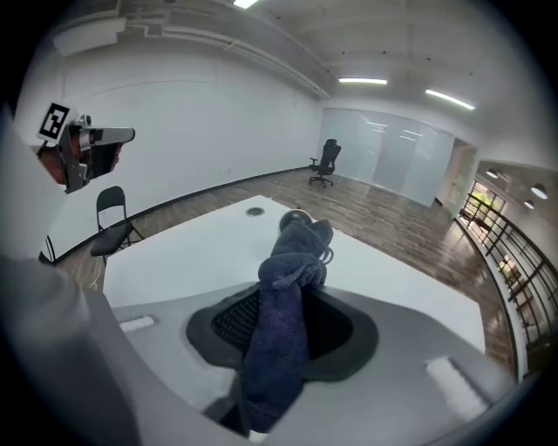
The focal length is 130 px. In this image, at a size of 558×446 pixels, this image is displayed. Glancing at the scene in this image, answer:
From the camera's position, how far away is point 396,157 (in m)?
2.81

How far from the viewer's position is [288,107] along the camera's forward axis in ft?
9.14

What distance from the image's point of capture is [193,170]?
201.7 centimetres

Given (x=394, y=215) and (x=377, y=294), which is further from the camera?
(x=394, y=215)

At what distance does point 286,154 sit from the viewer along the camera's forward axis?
3503mm

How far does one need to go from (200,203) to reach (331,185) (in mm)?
2844

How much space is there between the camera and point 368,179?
11.679 ft

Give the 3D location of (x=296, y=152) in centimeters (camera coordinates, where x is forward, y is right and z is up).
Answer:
(374.1, 38.6, 205.5)

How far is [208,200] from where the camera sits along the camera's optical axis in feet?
6.92

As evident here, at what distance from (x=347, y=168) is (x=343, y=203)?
231.6cm

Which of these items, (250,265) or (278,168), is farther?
(278,168)

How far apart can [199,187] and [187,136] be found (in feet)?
3.13

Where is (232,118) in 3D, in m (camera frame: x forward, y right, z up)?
(2.053, -0.973, 1.959)

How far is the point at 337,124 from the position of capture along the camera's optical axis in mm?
3436

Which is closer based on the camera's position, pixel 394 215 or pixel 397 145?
pixel 394 215

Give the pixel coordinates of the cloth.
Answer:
(287, 304)

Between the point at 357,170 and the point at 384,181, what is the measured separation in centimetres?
89.6

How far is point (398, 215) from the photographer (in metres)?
2.01
